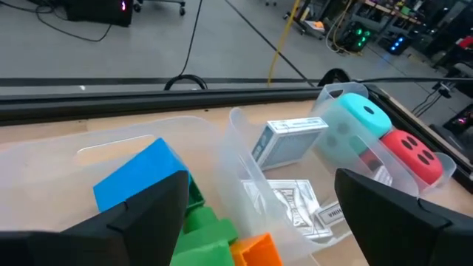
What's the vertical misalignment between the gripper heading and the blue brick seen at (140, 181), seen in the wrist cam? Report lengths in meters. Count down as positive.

+0.034

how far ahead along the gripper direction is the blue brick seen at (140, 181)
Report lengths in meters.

0.052

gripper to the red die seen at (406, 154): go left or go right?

right

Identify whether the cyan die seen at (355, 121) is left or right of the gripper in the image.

right

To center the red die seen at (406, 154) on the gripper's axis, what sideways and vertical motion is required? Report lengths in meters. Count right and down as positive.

[+0.200, +0.068]

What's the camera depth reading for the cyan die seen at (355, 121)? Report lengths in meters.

0.316

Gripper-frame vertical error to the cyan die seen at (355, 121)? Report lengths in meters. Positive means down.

+0.035

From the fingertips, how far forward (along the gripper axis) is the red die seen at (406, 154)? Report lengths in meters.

0.176

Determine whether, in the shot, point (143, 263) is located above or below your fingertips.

below

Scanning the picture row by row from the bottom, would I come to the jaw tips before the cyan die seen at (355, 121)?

yes

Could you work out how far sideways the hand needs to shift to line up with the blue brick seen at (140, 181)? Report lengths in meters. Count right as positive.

-0.080

